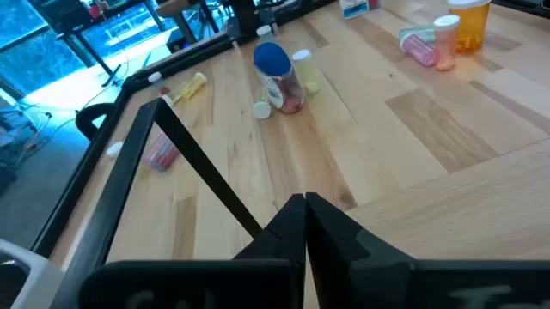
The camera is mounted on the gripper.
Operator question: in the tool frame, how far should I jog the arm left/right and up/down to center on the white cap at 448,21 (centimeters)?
Right: 18.6 cm, up: 9.4 cm.
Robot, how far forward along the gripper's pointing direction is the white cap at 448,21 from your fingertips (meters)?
0.258 m.
